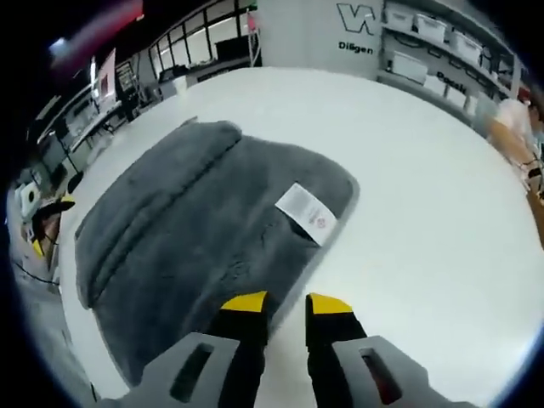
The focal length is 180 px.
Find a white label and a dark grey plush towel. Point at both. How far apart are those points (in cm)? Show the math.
White label: pixel (297, 203), depth ≈ 15.7 cm
Dark grey plush towel: pixel (188, 233), depth ≈ 15.6 cm
Difference across the image ≈ 10.7 cm
Depth difference = 15.7 - 15.6 = 0.1 cm
Straight-line distance = sqrt(difference across the image^2 + depth difference^2) = sqrt(10.7^2 + 0.1^2) = 10.7 cm
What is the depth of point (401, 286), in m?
0.122
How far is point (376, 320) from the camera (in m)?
0.109
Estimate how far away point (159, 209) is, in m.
0.171
